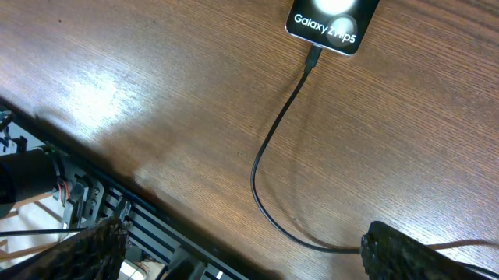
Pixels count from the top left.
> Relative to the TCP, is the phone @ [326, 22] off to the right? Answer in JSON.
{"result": true}
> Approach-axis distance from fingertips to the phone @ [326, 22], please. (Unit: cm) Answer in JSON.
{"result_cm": 18.9}
